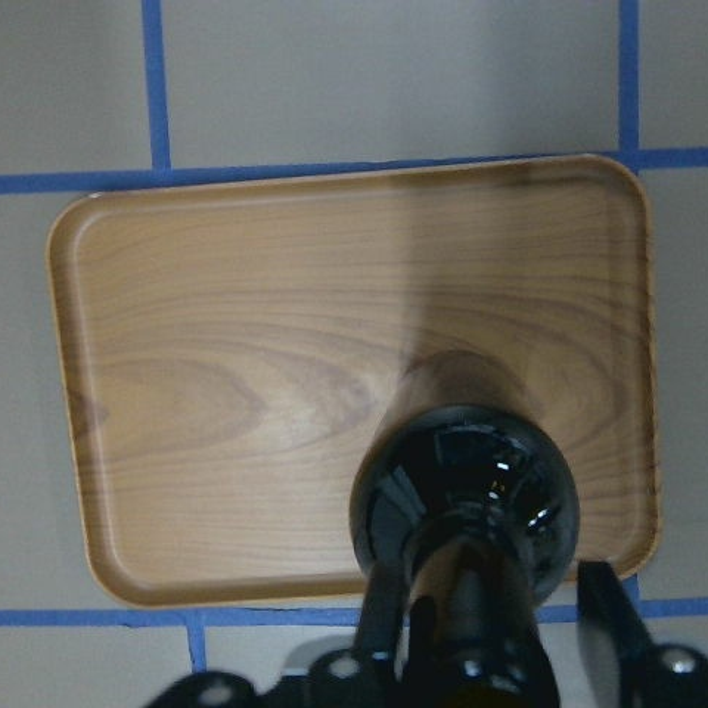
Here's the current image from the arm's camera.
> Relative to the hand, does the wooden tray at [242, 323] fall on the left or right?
Left.
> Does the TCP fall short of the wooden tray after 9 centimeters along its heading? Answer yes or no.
Yes.
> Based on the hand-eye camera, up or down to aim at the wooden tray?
Up.
